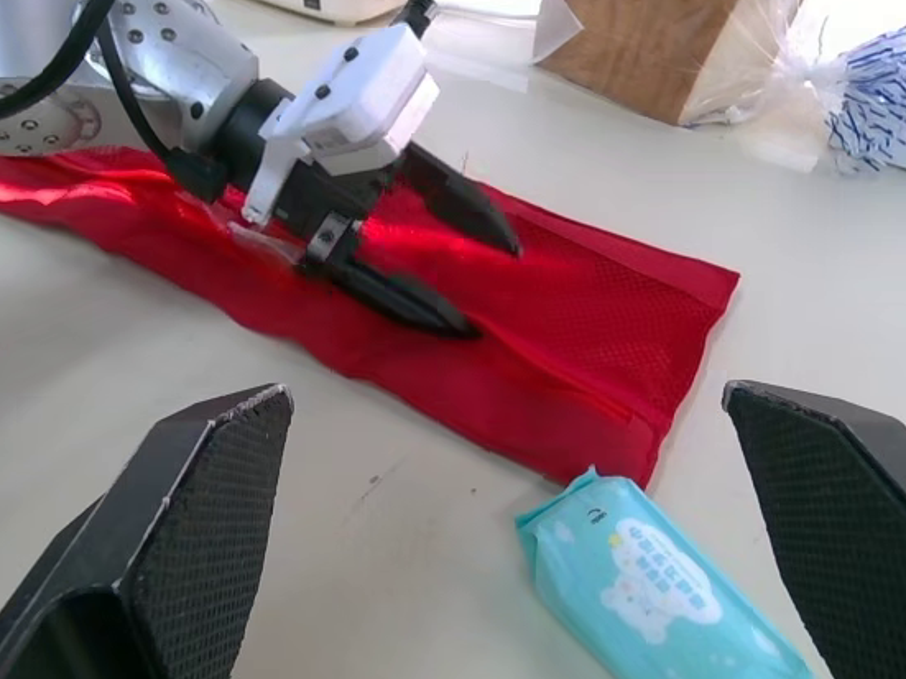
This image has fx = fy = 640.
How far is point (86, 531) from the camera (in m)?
0.06
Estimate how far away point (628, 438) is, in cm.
25.4
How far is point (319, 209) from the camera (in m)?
0.26
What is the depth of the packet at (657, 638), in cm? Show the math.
Actual span ≈ 4.6 cm
Endpoints: (616, 677), (724, 579)
Span in the image = √((724 - 616)² + (677 - 579)²) = 146 px
Depth = focal length × actual span / span in the image = 640 × 4.6 / 146 = 20.2 cm
